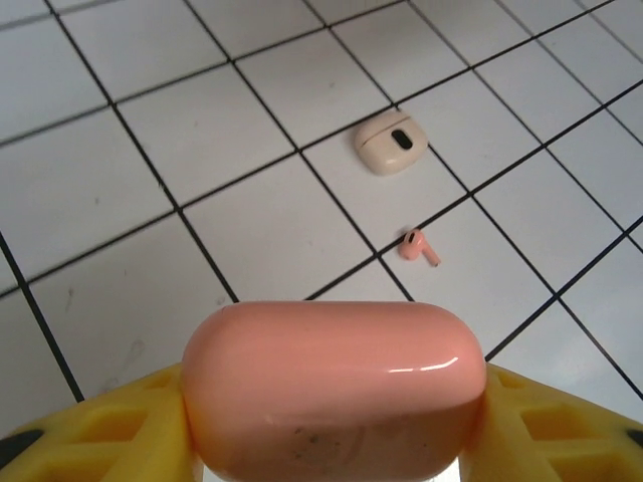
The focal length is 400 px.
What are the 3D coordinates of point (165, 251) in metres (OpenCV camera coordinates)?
(-0.100, 0.005, 0.257)

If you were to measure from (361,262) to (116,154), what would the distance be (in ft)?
0.616

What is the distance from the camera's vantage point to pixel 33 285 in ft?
0.771

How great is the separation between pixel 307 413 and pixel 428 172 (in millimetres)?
281

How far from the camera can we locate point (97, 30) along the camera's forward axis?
1.030 feet

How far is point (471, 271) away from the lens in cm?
29.2

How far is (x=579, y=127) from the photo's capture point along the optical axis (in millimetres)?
371

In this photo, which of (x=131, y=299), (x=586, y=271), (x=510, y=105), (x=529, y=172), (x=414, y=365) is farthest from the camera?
(x=510, y=105)

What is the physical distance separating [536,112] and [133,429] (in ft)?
1.346

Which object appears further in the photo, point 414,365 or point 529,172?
point 529,172

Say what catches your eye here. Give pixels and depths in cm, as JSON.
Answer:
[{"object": "wireless bluetooth earbud", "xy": [419, 248], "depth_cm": 27.9}, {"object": "white gridded counter", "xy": [152, 151], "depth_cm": 28.2}, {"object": "charging case", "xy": [332, 373], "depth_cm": 6.7}]

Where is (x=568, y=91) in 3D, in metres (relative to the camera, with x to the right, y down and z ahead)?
(0.245, -0.149, 0.388)

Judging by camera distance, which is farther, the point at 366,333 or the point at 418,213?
the point at 418,213

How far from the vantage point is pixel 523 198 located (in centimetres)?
32.7

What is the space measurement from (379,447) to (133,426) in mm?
44

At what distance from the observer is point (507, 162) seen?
0.339 m

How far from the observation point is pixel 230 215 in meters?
0.274

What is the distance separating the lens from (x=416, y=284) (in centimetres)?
28.0
